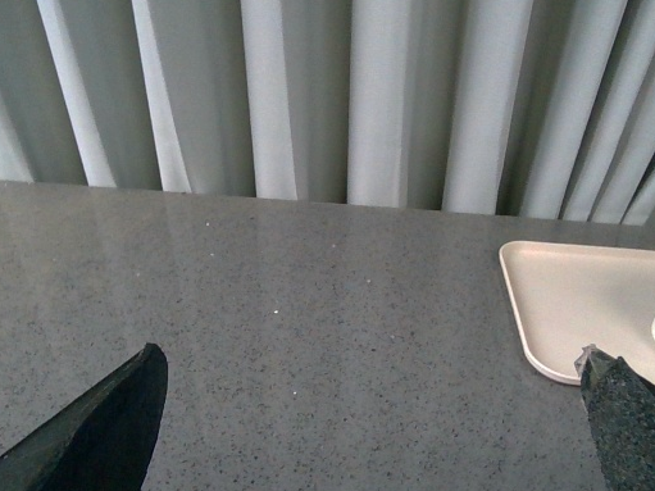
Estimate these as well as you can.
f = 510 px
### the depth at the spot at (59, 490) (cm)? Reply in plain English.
Estimated at 6.5 centimetres.

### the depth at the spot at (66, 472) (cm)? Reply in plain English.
Estimated at 6.7 centimetres.

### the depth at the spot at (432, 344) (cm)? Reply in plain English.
Estimated at 45.3 centimetres.

